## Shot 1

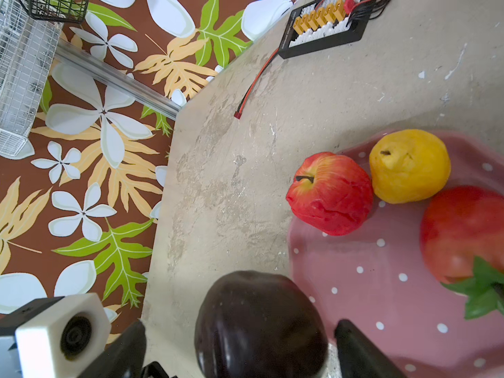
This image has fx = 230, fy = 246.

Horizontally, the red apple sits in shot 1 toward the right.
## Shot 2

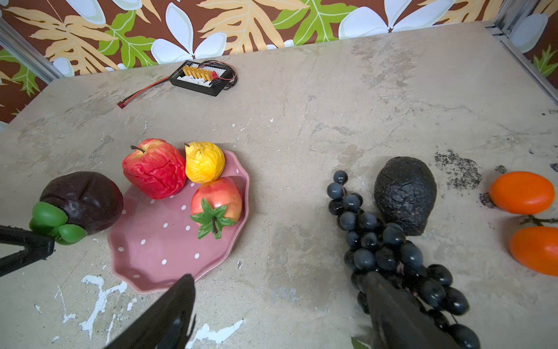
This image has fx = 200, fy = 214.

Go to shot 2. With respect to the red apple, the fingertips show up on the right side of the frame.
